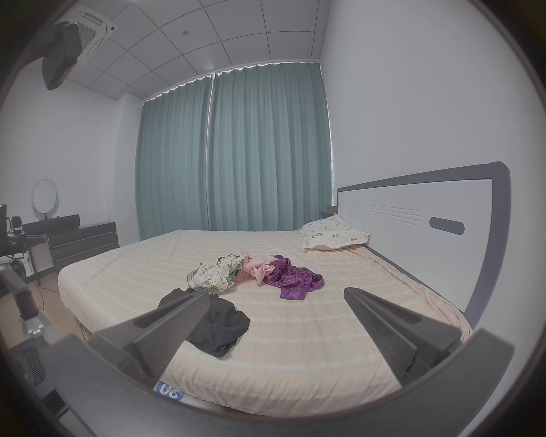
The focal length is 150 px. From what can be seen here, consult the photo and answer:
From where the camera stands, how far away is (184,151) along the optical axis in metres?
1.919

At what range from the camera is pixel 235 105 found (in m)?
1.767

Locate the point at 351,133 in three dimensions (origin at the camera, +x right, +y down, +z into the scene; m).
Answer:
(0.703, -0.761, 1.111)

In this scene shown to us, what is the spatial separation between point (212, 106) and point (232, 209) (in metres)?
1.599

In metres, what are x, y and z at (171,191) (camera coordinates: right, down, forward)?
(-1.588, -0.438, 2.024)

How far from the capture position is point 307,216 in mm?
1941

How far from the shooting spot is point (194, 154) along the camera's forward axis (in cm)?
191.4

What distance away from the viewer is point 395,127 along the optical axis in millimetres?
550

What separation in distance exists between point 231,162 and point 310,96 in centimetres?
146.1

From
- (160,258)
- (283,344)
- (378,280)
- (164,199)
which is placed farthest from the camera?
(164,199)

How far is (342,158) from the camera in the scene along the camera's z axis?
1.374 meters

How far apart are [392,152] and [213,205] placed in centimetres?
202.8

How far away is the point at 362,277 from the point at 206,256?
35.18 inches

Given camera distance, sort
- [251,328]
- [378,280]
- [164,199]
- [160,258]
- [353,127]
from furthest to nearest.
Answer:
[164,199], [353,127], [160,258], [378,280], [251,328]

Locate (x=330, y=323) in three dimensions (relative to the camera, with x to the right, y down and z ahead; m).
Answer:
(0.165, 0.298, 0.351)

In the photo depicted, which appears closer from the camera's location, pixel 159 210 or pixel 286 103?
pixel 286 103

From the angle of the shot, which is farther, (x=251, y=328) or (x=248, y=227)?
(x=248, y=227)

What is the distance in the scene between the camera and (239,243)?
3.838 ft

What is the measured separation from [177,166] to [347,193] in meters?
2.344

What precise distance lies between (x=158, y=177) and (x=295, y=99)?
2.419 m

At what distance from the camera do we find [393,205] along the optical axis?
630 millimetres

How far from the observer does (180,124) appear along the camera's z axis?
1863 millimetres

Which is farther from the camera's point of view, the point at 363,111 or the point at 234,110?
the point at 234,110
